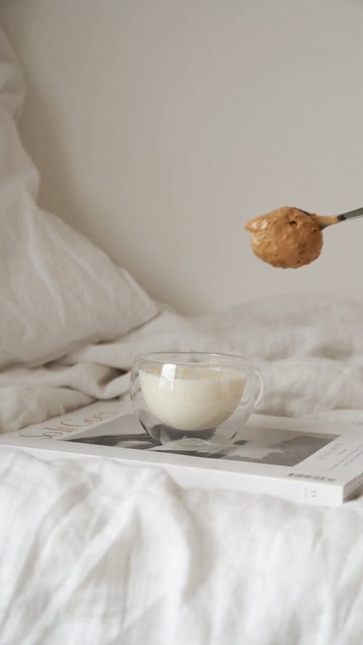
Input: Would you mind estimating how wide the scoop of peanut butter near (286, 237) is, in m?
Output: Something like 0.049 meters.
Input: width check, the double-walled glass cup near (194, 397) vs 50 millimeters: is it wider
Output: yes
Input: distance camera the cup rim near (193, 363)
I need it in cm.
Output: I'd say 99.6 centimeters.
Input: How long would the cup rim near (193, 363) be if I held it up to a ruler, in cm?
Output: Around 10.1 centimeters long.
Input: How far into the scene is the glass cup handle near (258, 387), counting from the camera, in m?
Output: About 1.054 meters.
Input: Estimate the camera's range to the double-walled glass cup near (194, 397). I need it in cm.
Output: 98.6 centimeters or so.
